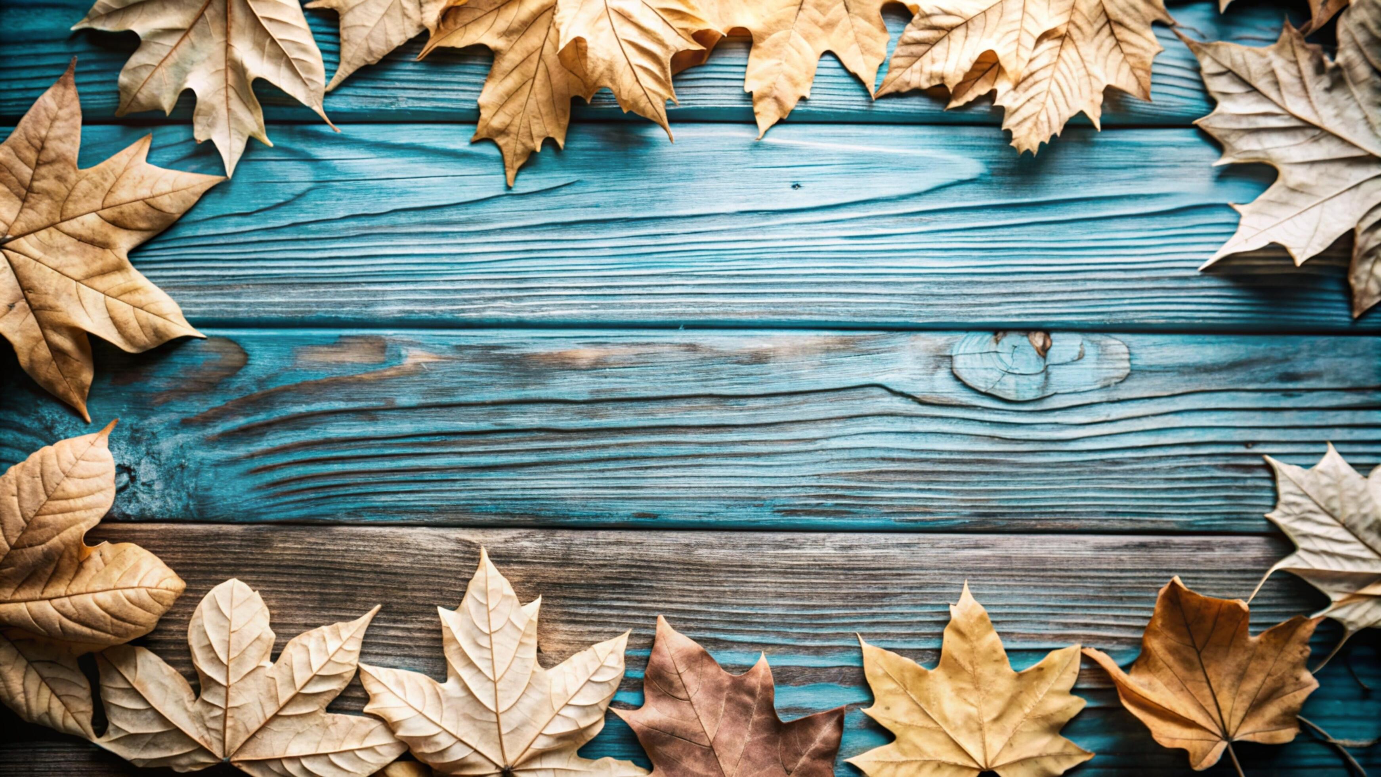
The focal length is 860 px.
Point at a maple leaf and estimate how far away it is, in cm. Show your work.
Location: (243, 698)
Edge pixels: (102, 688), (401, 743)
Apparent size = sqrt((401 - 102)^2 + (743 - 688)^2) = 304 px
Real size ≈ 13.5 cm
Distance from the camera = focal length * real size / apparent size = 860 * 13.5 / 304 = 38.2 cm
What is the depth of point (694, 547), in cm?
40.9
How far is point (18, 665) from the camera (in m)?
0.380
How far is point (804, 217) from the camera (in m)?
0.418
